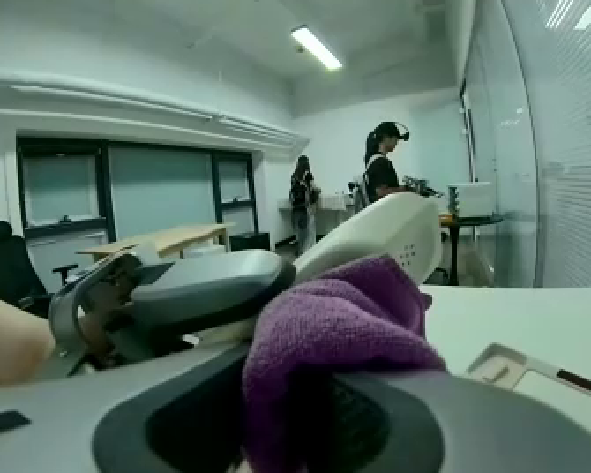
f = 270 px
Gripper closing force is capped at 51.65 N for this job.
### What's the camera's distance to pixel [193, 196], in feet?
11.5

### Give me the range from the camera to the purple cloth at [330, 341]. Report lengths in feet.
0.3

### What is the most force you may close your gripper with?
51.65 N

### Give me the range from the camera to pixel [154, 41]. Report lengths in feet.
7.8

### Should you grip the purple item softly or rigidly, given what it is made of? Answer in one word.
Softly

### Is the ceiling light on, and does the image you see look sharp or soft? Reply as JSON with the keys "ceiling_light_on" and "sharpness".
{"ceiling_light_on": true, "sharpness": "soft"}

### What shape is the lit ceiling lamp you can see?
A long, thin rectangle

